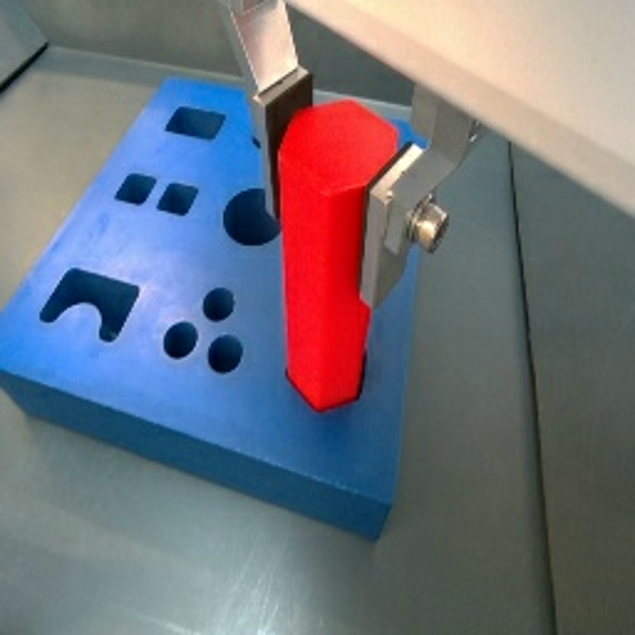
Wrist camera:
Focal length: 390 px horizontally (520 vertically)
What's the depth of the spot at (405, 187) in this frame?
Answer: 4 inches
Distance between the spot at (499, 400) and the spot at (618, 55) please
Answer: 9 inches
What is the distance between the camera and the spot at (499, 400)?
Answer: 10 inches
